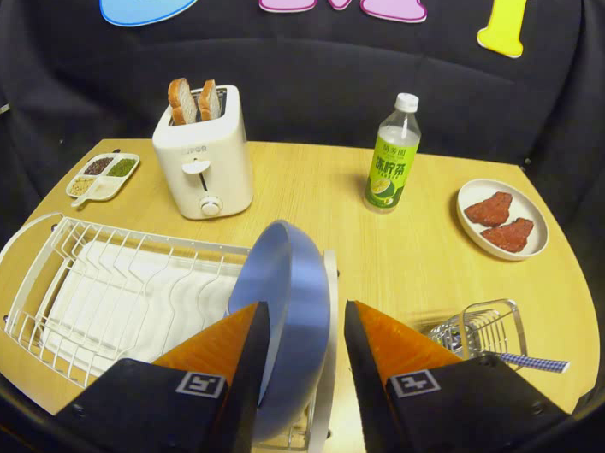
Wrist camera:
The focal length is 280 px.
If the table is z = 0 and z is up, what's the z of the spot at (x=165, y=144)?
15.1cm.

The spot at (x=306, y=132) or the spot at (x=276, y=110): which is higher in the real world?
The spot at (x=276, y=110).

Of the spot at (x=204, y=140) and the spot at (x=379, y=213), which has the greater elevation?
The spot at (x=204, y=140).

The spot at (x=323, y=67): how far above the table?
17.3cm.

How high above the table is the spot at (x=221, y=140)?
14.8cm.

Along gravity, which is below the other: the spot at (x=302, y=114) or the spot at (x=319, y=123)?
The spot at (x=319, y=123).

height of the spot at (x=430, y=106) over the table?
9.2cm.

